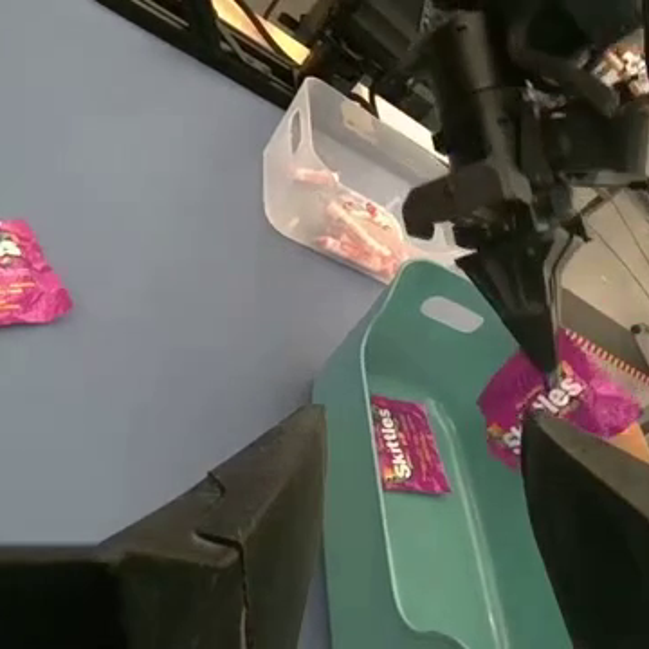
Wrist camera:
<question>If you stood where the camera is, facing the same way, which way, left or right, would you turn your head to look straight at the green bin at (437, 579)?</question>
<answer>right</answer>
<question>To centre the green bin at (437, 579) by trimming the frame, which side should I trim, left or right?</question>
<answer>left</answer>
